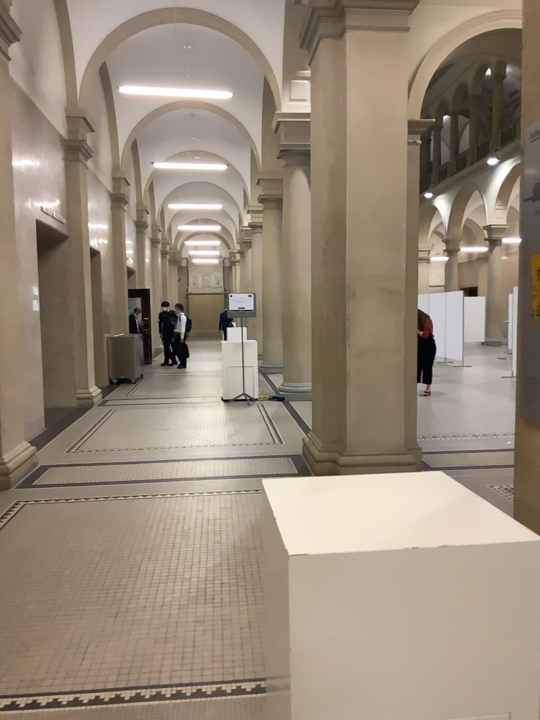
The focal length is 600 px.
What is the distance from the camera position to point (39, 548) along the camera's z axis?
3.81 meters

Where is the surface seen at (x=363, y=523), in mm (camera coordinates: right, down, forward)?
(234, 425, 1485)

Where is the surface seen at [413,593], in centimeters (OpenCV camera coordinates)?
(33, 55, 135)

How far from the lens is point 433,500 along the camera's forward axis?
1.65m

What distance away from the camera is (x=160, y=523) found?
422cm

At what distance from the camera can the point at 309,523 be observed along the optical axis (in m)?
1.49

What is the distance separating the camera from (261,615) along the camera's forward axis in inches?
67.0

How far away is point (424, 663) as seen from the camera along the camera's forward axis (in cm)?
137

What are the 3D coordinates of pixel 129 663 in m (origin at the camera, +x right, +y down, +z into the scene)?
(-0.60, 1.35, 2.58)

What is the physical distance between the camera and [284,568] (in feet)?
4.97

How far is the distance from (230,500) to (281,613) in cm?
316

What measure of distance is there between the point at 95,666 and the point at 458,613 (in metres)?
1.84

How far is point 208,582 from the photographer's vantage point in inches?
131

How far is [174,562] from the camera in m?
3.57
